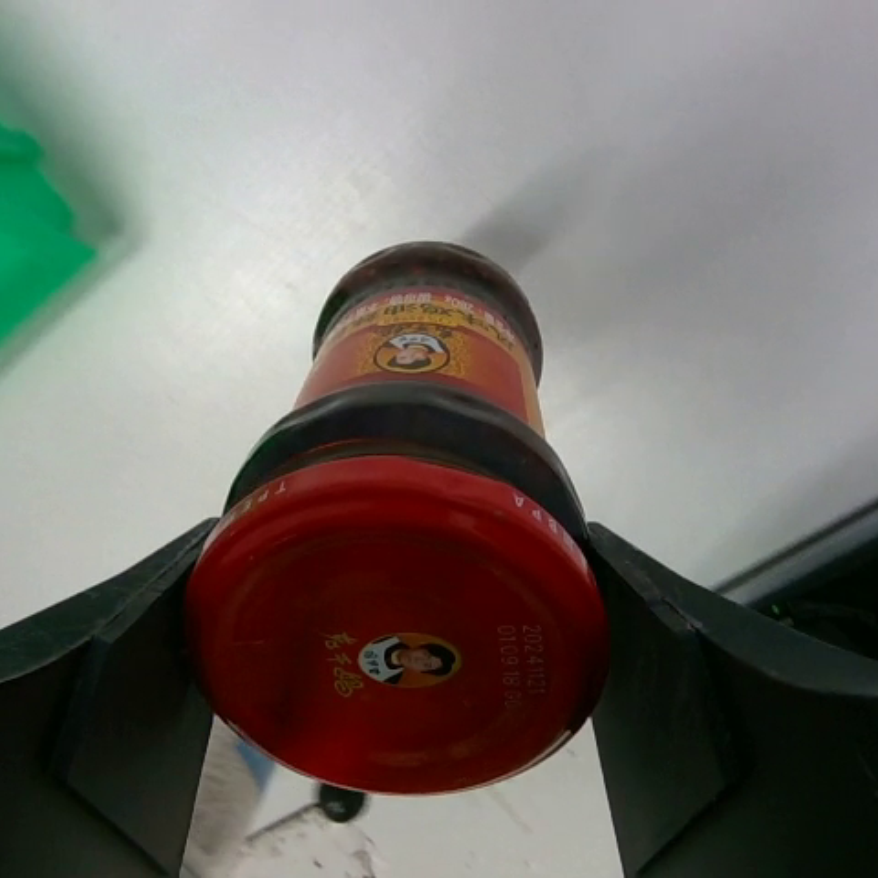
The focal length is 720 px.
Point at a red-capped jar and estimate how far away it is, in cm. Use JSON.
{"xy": [396, 613], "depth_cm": 10.5}
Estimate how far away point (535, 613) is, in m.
0.102
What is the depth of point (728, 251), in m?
0.273
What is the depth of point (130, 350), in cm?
32.6
